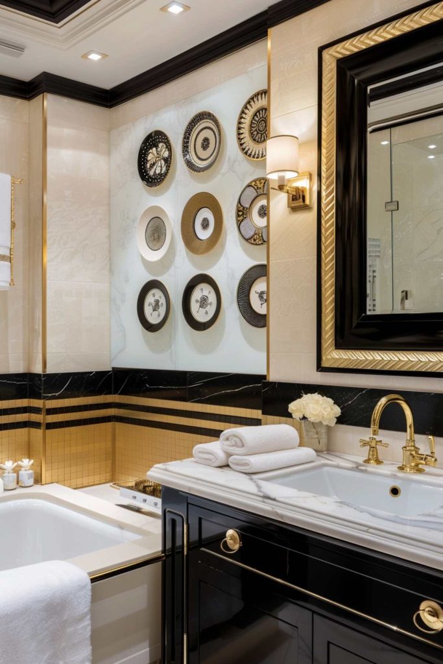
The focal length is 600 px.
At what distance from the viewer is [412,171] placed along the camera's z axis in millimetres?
1879

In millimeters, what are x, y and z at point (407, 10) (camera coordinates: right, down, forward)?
(589, -1022, 1902)

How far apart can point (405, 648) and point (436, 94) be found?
152cm

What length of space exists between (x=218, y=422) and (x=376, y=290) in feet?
3.44

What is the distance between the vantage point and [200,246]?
2812mm

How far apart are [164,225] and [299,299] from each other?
3.49 feet

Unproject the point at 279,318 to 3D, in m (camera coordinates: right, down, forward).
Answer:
(0.22, -0.05, 2.31)

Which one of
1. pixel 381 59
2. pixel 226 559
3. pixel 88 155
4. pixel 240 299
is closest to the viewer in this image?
pixel 226 559

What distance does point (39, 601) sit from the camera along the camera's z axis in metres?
1.71

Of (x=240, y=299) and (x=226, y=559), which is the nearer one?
(x=226, y=559)

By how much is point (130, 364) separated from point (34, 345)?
1.69 feet

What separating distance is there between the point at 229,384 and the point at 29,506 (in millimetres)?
1166

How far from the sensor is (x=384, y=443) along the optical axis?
71.4 inches

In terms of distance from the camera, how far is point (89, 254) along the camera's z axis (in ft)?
10.8

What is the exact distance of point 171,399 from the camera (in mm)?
2945

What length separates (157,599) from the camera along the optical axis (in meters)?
2.11

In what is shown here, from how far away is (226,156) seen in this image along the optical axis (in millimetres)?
2697

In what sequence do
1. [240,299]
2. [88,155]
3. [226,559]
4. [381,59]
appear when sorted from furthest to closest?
[88,155] > [240,299] > [381,59] > [226,559]

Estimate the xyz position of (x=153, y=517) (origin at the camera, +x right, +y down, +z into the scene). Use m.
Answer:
(-0.29, 0.80, 2.59)

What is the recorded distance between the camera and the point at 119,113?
3.30 metres

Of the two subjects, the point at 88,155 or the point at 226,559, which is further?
the point at 88,155

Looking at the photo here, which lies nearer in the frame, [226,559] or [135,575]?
[226,559]

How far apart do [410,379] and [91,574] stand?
1193 mm
